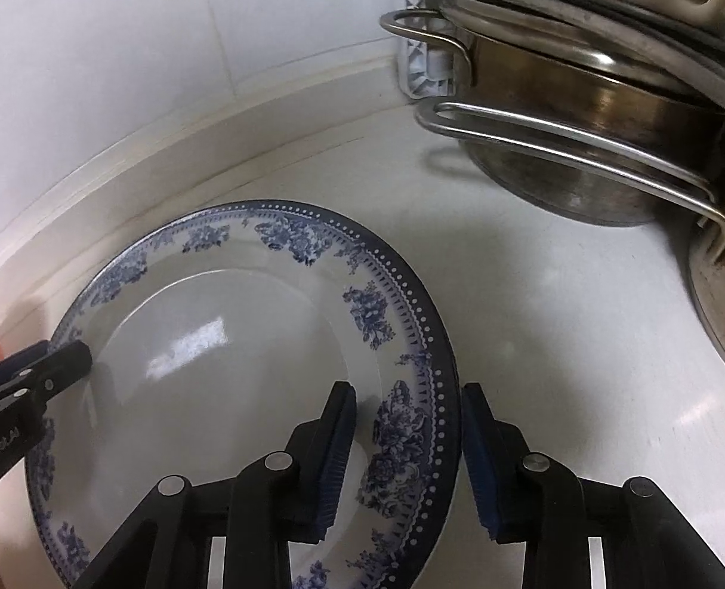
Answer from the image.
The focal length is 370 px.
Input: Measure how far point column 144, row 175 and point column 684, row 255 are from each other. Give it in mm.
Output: approximately 386mm
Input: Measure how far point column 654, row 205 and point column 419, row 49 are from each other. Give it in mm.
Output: approximately 202mm
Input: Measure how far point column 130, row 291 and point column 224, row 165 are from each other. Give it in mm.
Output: approximately 135mm
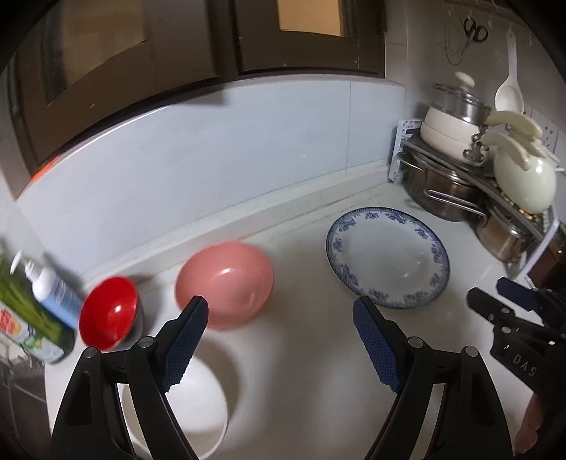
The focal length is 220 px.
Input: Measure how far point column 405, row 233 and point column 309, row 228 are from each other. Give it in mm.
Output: approximately 184mm
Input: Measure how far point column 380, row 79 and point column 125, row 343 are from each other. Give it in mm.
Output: approximately 659mm
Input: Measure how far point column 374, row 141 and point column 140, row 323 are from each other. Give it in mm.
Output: approximately 532mm
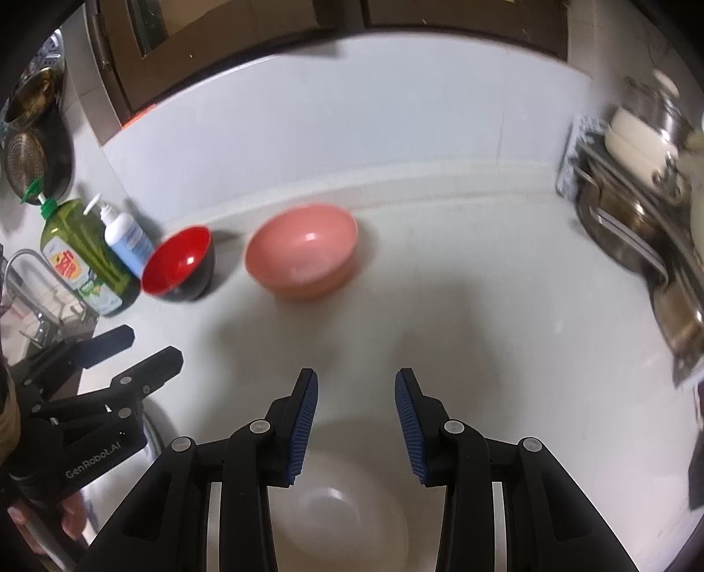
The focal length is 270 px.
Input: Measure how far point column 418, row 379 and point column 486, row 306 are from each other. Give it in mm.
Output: approximately 110mm
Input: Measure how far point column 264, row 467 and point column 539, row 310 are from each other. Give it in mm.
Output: approximately 300mm
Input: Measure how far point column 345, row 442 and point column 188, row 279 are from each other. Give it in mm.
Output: approximately 245mm
